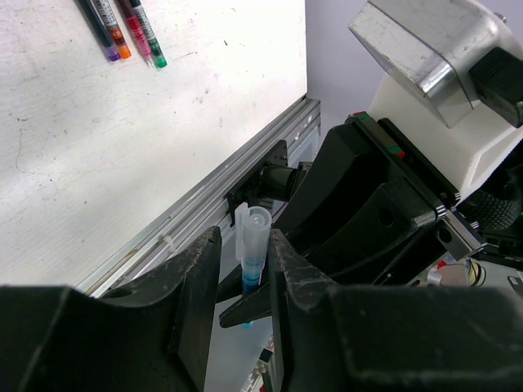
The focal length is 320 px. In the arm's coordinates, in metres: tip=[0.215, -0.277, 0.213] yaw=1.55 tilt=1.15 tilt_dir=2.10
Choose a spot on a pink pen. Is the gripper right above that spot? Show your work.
Pink pen: at (140, 34)
Going straight down, the gripper lands at: (13, 174)
Error right in the picture ~ 0.129 m
Error up in the picture ~ 0.102 m
Picture right, in the arm's axes = (cos(yaw), sin(yaw)) = (cos(1.55), sin(1.55)) = (0.021, 1.000)
Picture up, in the arm's axes = (-sin(yaw), cos(yaw)) = (-1.000, 0.021)
Move = error right * picture right + error up * picture up = 0.129 * (0.021, 1.000) + 0.102 * (-1.000, 0.021) = (-0.099, 0.131) m
Goal = tip + move = (0.215, -0.277) + (-0.099, 0.131) = (0.116, -0.146) m
Distance to move = sqrt((-0.099)**2 + 0.131**2) = 0.164 m
Lined up (within 0.02 m)? 0.164 >= 0.02, so no
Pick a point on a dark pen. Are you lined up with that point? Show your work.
Dark pen: at (101, 34)
Going straight down, the gripper lands at: (13, 174)
Error right in the picture ~ 0.089 m
Error up in the picture ~ 0.099 m
Picture right, in the arm's axes = (cos(yaw), sin(yaw)) = (cos(1.55), sin(1.55)) = (0.021, 1.000)
Picture up, in the arm's axes = (-sin(yaw), cos(yaw)) = (-1.000, 0.021)
Move = error right * picture right + error up * picture up = 0.089 * (0.021, 1.000) + 0.099 * (-1.000, 0.021) = (-0.097, 0.091) m
Goal = tip + move = (0.215, -0.277) + (-0.097, 0.091) = (0.118, -0.186) m
Distance to move = sqrt((-0.097)**2 + 0.091**2) = 0.133 m
Lined up (within 0.02 m)? 0.133 >= 0.02, so no
